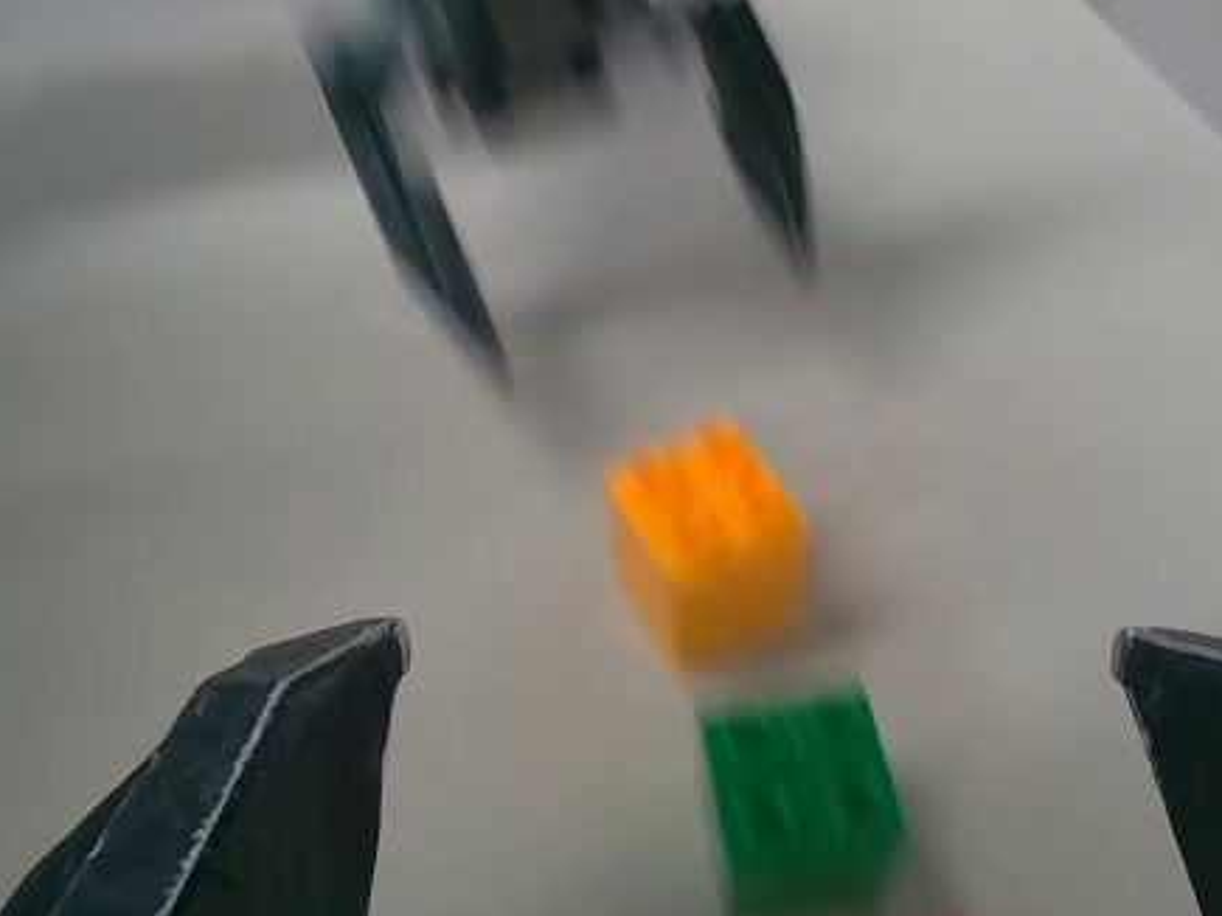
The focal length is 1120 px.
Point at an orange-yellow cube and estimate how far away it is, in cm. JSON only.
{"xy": [709, 529], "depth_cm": 21.5}
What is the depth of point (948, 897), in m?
0.204
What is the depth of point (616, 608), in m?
0.242
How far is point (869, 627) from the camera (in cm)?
23.9
